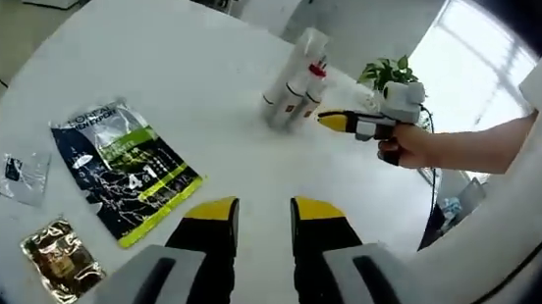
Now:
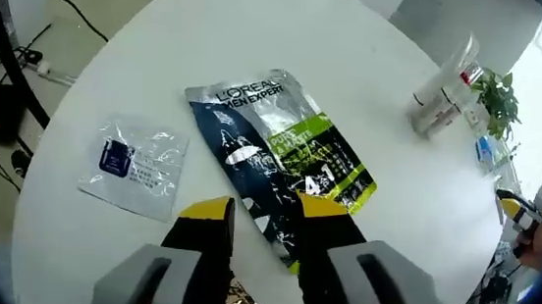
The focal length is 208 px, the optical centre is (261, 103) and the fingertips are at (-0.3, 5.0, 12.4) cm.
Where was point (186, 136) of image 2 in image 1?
[49, 152]
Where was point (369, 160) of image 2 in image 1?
[198, 159]
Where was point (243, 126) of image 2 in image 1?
[84, 142]
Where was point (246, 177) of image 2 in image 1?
[85, 176]
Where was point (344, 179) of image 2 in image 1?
[165, 176]
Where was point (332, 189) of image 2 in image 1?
[155, 184]
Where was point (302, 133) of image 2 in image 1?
[126, 143]
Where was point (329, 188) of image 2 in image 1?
[151, 183]
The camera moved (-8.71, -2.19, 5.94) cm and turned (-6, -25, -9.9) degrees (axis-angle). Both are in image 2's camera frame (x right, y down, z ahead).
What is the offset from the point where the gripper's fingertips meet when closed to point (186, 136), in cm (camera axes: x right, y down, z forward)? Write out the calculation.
Match in image 1: (49, 152)
Lens distortion: too large to triangulate
Depth ≈ 13.0 cm
Right of the camera ≈ -5.0 cm
Down from the camera ≈ 2.2 cm
From the fingertips = (right, down, depth) - fingertips = (-5.0, 2.2, 13.0) - (-0.3, 5.0, 12.4) = (-4.7, -2.8, 0.6) cm
Between the fingers? no
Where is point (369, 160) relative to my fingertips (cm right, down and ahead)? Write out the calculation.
Match in image 1: (198, 159)
Lens distortion: too large to triangulate
Depth ≈ 18.6 cm
Right of the camera ≈ 11.0 cm
Down from the camera ≈ 5.8 cm
From the fingertips = (right, down, depth) - fingertips = (11.0, 5.8, 18.6) - (-0.3, 5.0, 12.4) = (11.3, 0.8, 6.2) cm
Between the fingers? no
